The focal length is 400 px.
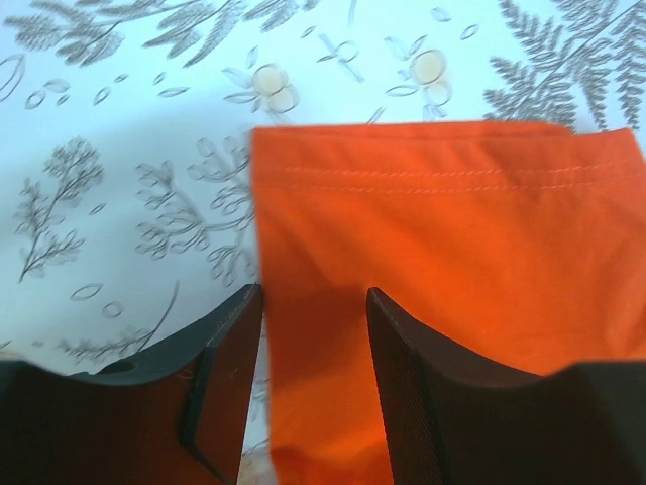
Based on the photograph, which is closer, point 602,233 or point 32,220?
point 32,220

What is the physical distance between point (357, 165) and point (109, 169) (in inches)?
3.48

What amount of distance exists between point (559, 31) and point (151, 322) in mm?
188

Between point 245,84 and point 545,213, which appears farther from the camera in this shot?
point 545,213

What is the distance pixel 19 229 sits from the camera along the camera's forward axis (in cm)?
13.8

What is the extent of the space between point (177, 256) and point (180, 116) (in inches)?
1.95

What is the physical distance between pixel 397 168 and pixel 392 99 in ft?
0.081

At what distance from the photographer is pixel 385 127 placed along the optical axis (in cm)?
14.5

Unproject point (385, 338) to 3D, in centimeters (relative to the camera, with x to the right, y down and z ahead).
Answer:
(1.9, 2.5, 10.8)

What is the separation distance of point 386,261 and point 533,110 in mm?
81

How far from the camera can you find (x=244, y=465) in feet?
0.548

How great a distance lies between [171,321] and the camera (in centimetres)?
15.1

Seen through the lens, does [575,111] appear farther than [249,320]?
Yes

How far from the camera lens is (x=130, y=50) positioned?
13.1cm

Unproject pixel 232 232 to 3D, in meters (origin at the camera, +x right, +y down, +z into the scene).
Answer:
(-0.030, -0.005, 0.147)

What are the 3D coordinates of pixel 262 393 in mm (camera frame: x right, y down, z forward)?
(-21, 60, 161)

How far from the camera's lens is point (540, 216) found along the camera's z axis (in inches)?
6.20

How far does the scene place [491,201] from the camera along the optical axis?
0.154 m

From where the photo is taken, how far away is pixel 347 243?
151 mm

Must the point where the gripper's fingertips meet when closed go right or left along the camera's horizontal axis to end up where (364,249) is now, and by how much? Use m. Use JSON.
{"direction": "right", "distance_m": 0.020}

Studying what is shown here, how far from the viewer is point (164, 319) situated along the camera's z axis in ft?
0.493

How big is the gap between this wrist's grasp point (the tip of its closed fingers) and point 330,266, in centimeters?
1.3

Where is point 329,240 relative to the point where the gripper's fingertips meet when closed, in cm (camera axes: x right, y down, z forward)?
(0.7, -2.0, 0.1)

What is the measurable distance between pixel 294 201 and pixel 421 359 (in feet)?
0.272

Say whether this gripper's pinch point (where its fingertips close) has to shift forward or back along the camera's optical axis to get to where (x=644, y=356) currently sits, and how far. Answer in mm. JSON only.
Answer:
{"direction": "forward", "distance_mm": 19}
